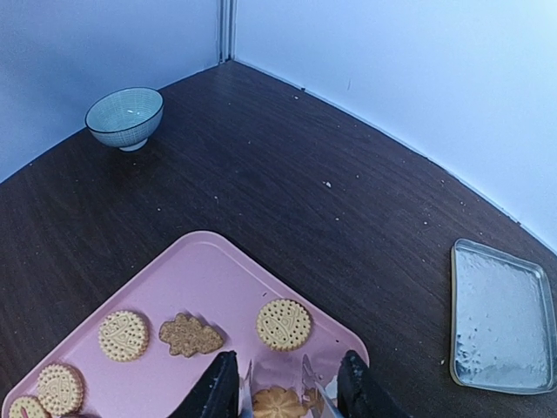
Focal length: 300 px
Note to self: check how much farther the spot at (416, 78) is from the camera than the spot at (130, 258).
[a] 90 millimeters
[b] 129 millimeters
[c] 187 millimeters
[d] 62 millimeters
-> b
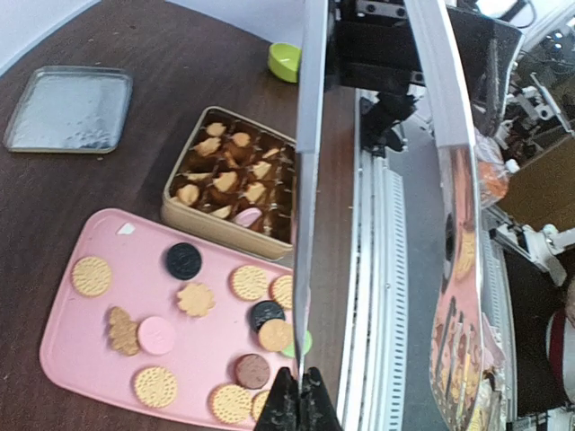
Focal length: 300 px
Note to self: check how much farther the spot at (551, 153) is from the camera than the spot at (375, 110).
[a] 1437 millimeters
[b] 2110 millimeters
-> a
